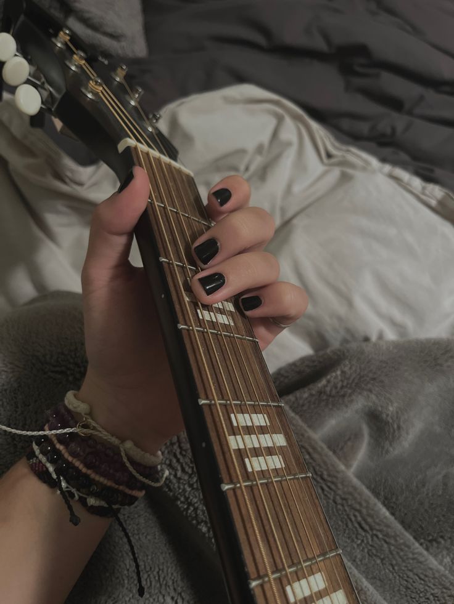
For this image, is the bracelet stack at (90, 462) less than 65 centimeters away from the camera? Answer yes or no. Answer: yes
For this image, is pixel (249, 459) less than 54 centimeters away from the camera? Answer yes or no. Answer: yes
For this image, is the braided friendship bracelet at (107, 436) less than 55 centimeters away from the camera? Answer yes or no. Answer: yes
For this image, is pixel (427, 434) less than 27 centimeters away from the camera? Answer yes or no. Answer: no
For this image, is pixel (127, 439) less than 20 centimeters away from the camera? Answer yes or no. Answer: no
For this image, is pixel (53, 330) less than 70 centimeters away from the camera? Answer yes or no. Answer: yes
